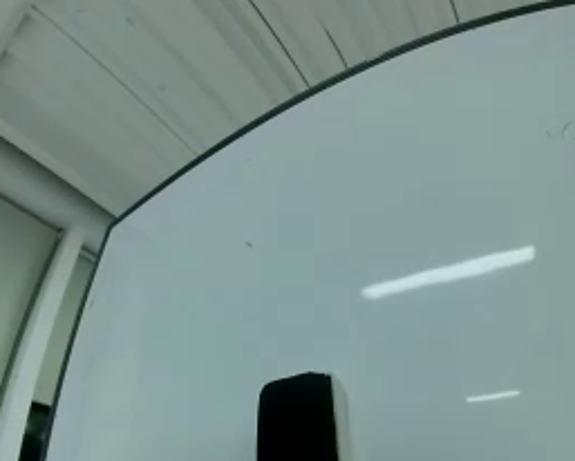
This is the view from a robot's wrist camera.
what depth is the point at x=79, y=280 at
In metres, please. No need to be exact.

1.82

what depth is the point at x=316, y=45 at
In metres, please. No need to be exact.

1.36

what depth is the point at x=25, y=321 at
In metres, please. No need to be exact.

1.52

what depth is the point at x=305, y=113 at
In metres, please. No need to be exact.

0.48

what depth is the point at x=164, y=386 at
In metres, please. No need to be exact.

0.30

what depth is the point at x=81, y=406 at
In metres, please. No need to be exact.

0.38

